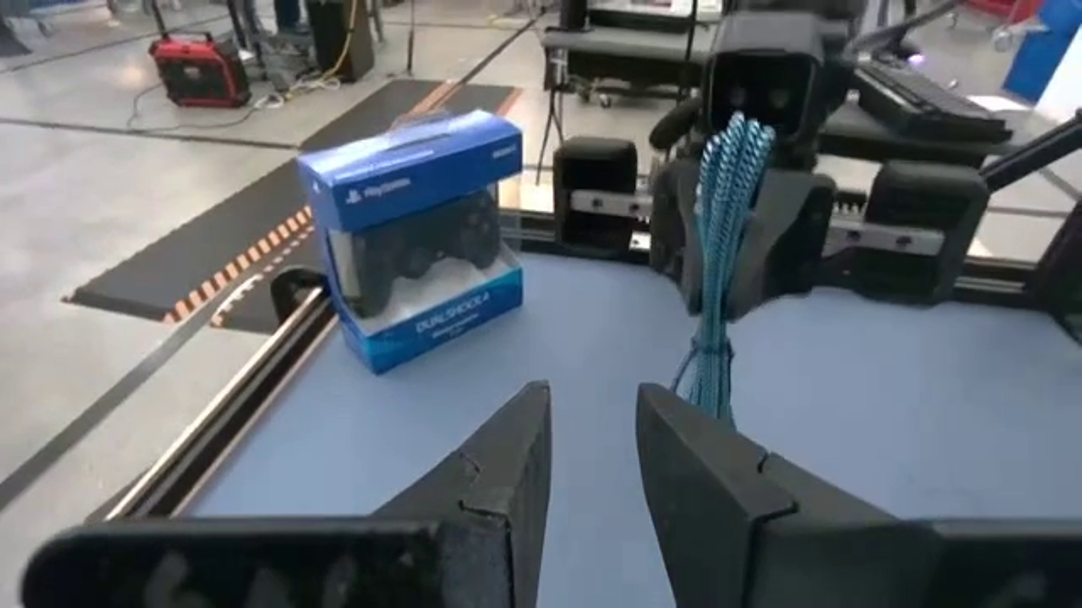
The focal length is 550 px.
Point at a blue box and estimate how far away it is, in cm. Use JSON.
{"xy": [403, 193], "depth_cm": 46.1}
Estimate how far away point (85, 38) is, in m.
5.493
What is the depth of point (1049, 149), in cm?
54.4
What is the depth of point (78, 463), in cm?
164.4
